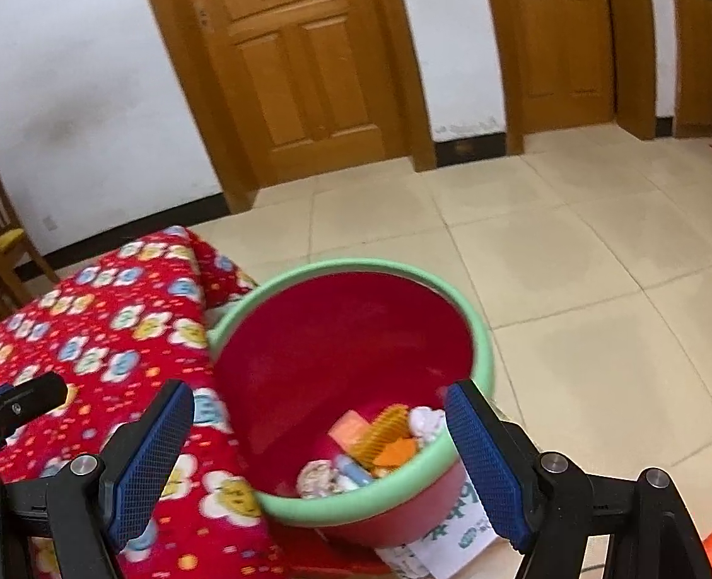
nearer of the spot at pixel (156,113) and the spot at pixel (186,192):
spot at pixel (156,113)
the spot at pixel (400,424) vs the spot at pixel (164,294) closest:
spot at pixel (164,294)
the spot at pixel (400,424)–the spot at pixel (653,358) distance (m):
0.748
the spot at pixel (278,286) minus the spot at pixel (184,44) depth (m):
-0.908
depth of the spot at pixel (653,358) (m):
0.740
